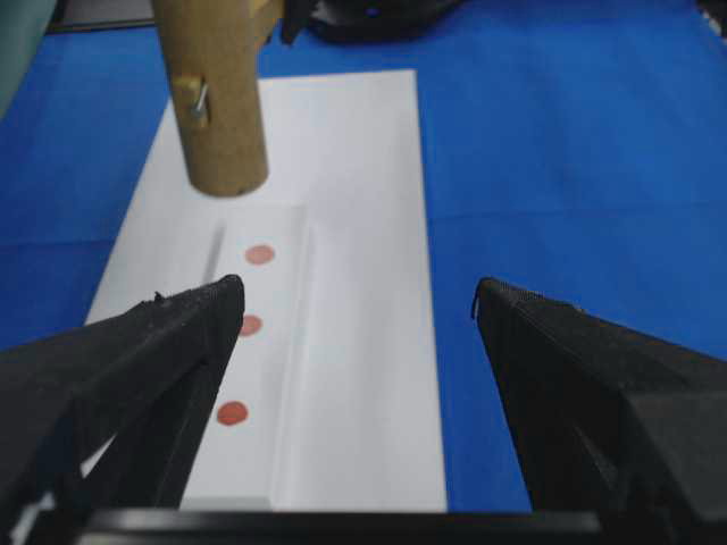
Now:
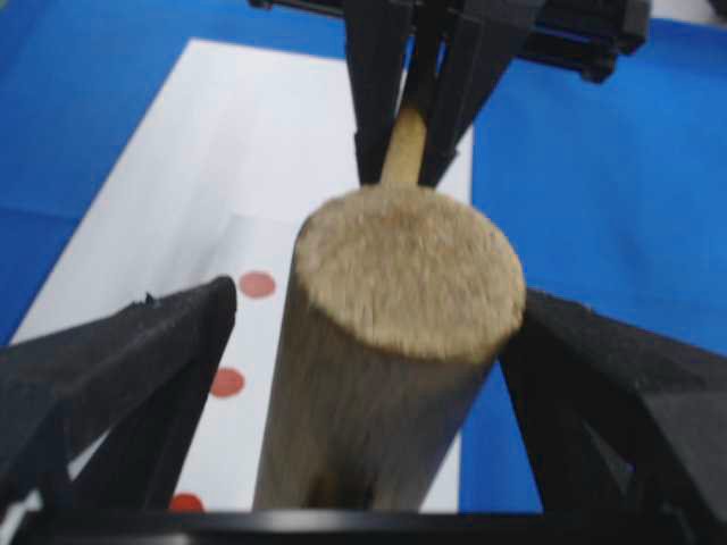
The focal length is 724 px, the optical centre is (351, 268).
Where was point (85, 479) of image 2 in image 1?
on the gripper
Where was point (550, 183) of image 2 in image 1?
[487, 134]
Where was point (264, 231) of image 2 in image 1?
[259, 215]
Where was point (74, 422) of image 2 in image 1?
on the gripper
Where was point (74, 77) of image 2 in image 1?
[84, 135]
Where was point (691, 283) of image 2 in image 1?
[612, 186]
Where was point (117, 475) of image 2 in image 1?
on the gripper
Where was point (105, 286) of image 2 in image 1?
[145, 283]
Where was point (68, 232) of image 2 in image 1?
[107, 251]
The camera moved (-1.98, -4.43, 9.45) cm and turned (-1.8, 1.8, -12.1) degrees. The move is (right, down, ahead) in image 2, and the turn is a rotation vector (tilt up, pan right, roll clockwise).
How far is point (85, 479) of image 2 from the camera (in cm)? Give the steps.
Match in image 1: it moves with the camera, so can't triangulate
Estimated depth ≈ 12.6 cm
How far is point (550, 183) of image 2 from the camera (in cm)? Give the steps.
Match in image 1: (487, 134)
Lens distortion: small
Without the rotation = (487, 134) rotated by (1.8, -1.8, 12.1) degrees = (492, 141)
Disparity in x = 492 - 550 = -58 px
Pixels from centre = 492 - 351 = 141 px
Depth = (focal length * move right - pixels from centre * move ahead) / disparity = (724 * (-1.98) - 141 * 9.45) / (-58) = (-1433.52 - 1332.45) / (-58) = -2765.97 / (-58) = 47.7 cm
